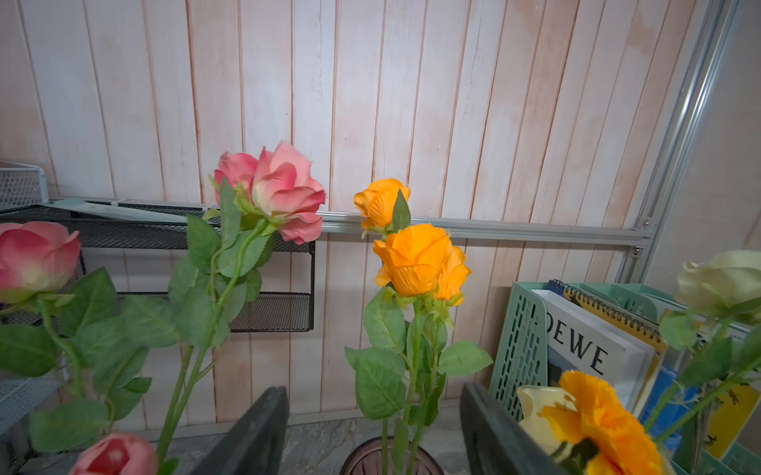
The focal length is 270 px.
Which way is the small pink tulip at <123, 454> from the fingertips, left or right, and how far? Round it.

Should be 0.13 metres to the left.

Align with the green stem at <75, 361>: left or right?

The answer is left.

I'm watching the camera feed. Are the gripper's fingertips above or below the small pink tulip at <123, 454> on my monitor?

The gripper's fingertips appear above the small pink tulip at <123, 454> in the photo.

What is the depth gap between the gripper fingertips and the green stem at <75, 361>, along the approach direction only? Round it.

Roughly 0.09 metres.

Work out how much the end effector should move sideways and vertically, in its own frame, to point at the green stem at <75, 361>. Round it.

The gripper should go 0.25 metres to the left and 0.10 metres down.

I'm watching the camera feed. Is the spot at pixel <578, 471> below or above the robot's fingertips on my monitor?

In the picture, the spot at pixel <578, 471> is below the robot's fingertips.

